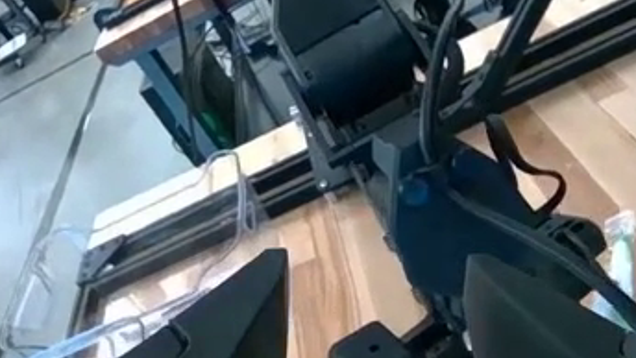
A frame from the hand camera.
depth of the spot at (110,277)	71.1 cm
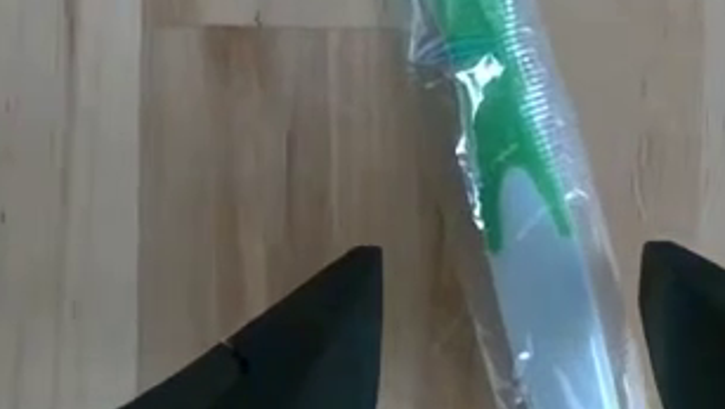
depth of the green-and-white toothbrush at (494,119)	11.0 cm
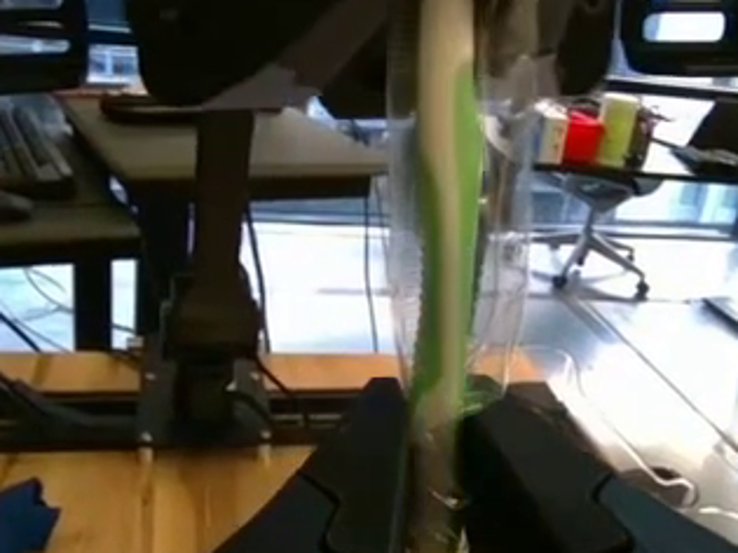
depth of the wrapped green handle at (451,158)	8.9 cm
